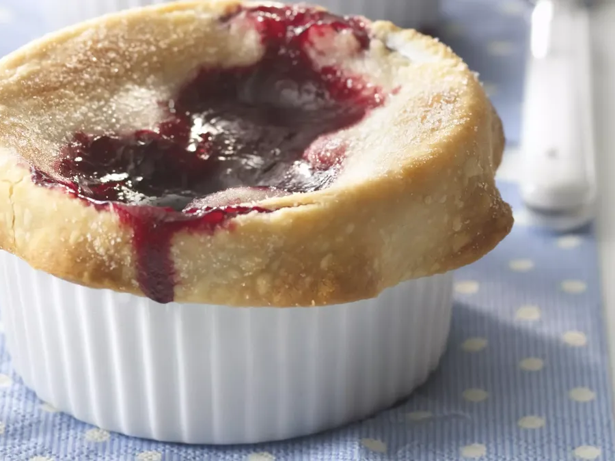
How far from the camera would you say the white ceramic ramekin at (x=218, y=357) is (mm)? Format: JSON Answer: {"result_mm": 369}
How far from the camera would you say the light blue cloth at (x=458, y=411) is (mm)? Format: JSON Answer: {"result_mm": 389}
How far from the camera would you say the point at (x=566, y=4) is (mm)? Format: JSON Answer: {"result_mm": 517}
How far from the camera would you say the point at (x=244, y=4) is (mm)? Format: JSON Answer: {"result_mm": 417}
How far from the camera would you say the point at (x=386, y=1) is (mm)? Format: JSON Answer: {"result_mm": 506}
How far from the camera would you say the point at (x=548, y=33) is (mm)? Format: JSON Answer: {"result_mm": 497}
